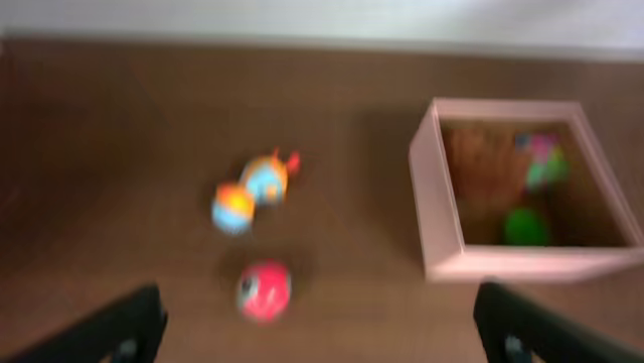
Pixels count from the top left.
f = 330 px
camera depth of the point at [247, 332] (metres): 0.366
the point at [528, 134] camera depth (metres): 0.422
distance the point at [220, 236] to the point at [623, 122] (metres): 0.649
